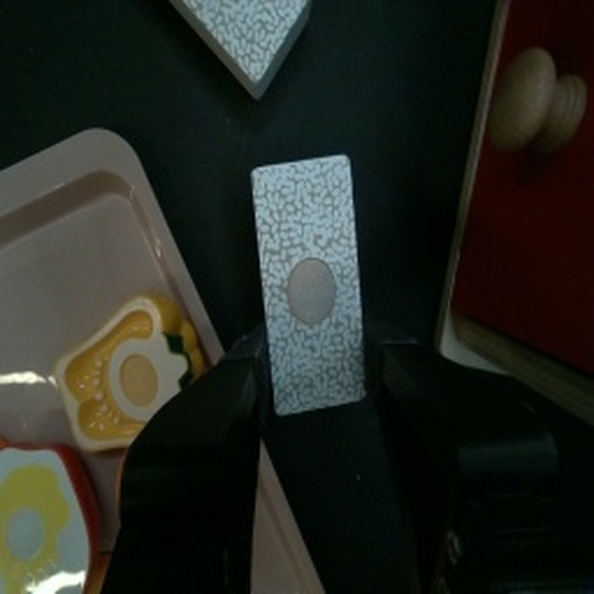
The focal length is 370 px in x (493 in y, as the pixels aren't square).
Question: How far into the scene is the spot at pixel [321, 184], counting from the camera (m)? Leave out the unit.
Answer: 0.124

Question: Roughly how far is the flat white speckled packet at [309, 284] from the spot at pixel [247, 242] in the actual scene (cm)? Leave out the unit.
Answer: 5.5

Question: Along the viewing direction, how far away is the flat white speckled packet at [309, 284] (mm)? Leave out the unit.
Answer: 126

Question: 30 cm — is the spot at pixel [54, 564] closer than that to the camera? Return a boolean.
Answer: true

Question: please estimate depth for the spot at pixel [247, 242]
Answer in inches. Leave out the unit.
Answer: 6.7

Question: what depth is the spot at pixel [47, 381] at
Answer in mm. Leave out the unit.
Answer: 157

